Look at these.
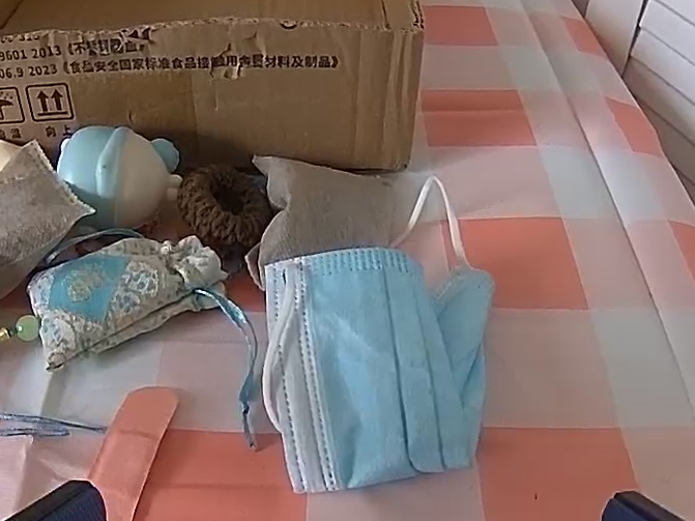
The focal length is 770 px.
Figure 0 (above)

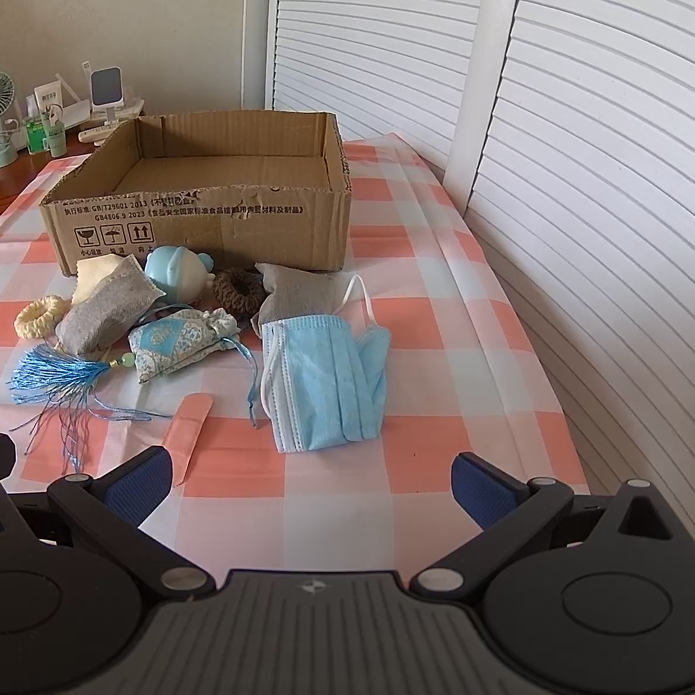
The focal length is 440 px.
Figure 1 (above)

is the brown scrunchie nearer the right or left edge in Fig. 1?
left
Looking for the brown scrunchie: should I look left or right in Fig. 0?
left
